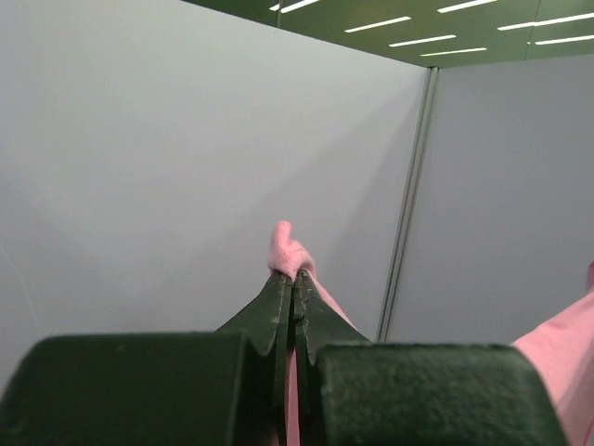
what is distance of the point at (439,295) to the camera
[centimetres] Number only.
106.7
